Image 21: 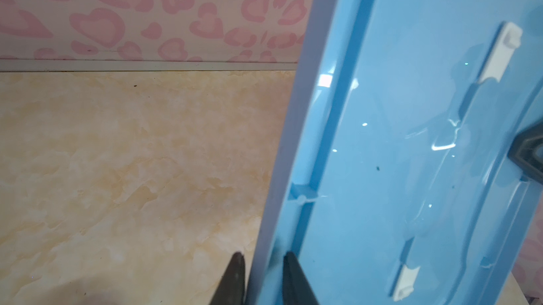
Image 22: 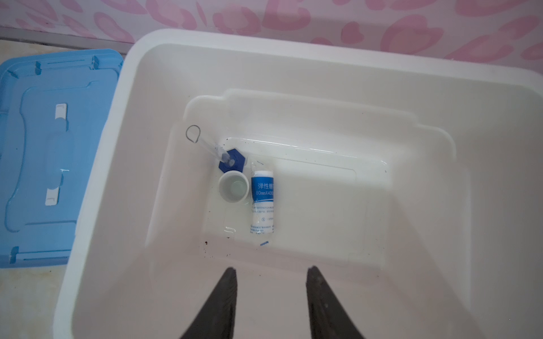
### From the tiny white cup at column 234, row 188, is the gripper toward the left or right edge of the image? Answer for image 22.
right

